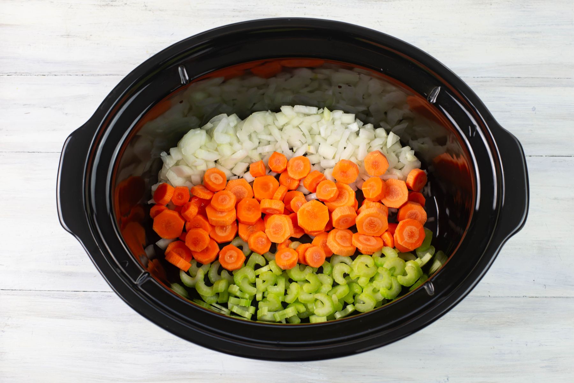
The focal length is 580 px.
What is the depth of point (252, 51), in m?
0.504
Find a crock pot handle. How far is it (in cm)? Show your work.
Location: (73, 181)
Opposite edges: (70, 231), (78, 128)
Apparent span = sqrt((78 - 70)^2 + (231 - 128)^2) = 103 px
Actual span: about 8.3 cm
Depth = focal length * actual span / apparent span = 580 * 8.3 / 103 = 46.7 cm
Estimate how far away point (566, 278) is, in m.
0.580
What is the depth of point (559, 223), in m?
0.591
